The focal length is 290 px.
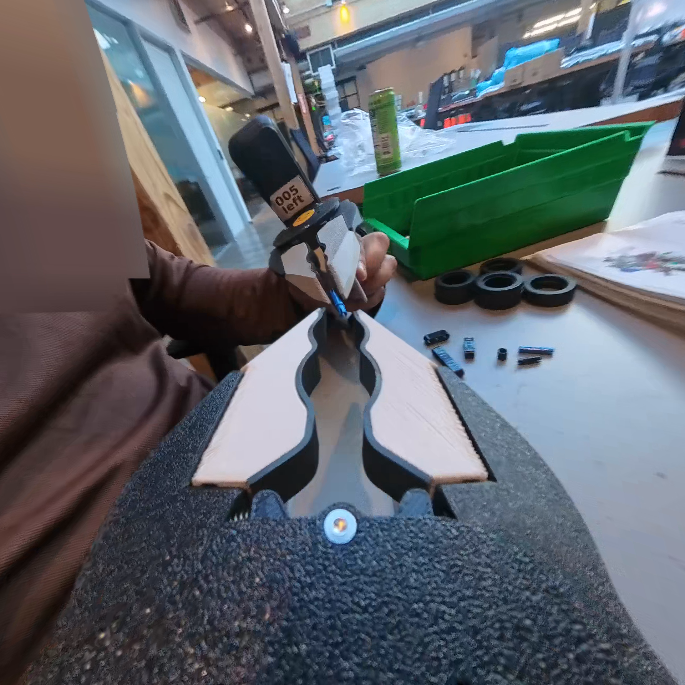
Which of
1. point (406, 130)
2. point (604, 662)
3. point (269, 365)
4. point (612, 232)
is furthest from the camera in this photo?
point (406, 130)

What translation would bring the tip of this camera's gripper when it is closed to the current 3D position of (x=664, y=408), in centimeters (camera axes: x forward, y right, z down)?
(2.1, 19.5, 5.4)

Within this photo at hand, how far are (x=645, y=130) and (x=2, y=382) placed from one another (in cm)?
61.5

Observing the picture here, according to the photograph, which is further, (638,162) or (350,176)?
(350,176)

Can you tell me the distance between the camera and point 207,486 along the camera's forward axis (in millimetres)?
62

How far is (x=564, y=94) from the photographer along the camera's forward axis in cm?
249.8

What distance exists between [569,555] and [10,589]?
24.1 centimetres

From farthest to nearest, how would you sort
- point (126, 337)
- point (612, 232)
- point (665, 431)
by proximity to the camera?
point (612, 232)
point (126, 337)
point (665, 431)

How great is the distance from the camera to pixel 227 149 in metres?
4.730

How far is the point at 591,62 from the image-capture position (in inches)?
82.63

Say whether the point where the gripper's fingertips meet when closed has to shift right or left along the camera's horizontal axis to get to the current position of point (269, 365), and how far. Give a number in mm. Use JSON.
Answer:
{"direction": "left", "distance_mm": 24}

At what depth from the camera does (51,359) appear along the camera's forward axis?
0.197 m

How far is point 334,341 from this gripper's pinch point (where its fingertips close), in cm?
16.8

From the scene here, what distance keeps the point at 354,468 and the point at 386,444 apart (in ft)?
0.452

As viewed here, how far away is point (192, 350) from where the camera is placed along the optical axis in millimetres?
411

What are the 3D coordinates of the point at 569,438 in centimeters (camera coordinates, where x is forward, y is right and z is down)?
(17.5, 13.8, 5.8)

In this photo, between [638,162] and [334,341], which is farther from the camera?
[638,162]

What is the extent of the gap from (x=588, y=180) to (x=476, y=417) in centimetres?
42.0

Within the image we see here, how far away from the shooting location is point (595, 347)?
0.731ft

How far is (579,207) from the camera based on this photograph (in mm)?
359

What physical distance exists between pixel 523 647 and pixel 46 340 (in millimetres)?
285

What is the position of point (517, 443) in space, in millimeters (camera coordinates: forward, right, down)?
(72, 44, 25)

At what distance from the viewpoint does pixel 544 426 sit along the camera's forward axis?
0.605 feet

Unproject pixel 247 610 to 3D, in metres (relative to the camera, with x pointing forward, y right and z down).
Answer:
(0.042, -0.014, 0.039)

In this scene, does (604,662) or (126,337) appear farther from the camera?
(126,337)

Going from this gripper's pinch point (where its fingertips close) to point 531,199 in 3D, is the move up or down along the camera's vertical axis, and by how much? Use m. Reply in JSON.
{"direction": "up", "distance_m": 0.154}

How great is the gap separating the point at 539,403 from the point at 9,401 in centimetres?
33.0
